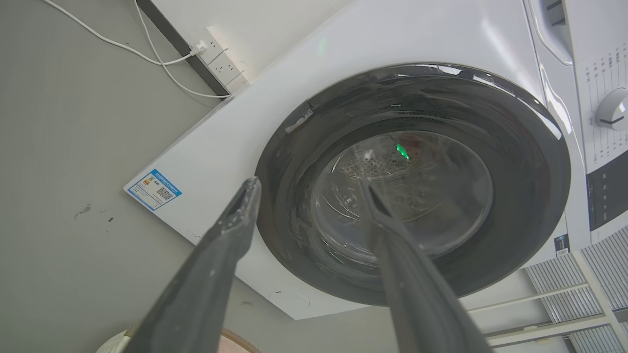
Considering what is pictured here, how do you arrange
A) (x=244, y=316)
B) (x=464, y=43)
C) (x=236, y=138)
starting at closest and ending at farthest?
(x=464, y=43)
(x=236, y=138)
(x=244, y=316)

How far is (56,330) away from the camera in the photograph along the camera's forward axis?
0.35m

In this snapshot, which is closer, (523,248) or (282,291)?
(523,248)

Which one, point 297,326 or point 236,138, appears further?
point 297,326

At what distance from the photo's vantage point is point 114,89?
0.63 metres

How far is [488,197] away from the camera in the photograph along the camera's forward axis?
384 millimetres

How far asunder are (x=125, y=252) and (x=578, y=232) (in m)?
0.91

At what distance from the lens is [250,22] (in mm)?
852

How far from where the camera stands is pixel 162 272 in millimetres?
524

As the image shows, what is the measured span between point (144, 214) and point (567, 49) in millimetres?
793

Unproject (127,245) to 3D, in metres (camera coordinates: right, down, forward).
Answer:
(-0.389, 0.166, 0.495)

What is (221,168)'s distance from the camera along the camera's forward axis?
1.424 ft

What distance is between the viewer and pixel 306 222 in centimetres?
45.1

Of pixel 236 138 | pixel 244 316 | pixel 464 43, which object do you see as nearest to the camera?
pixel 464 43

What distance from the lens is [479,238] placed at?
424 millimetres

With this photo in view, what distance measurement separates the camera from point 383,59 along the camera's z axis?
0.30m

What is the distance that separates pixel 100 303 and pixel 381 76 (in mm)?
599

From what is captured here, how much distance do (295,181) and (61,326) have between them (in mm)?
446

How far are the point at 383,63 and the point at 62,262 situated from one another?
24.09 inches

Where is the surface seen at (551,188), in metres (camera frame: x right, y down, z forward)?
(0.342, 0.031, 0.332)

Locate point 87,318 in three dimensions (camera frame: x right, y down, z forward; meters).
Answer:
(-0.388, 0.261, 0.389)

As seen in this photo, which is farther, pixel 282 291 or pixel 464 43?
pixel 282 291

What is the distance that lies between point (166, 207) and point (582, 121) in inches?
29.33
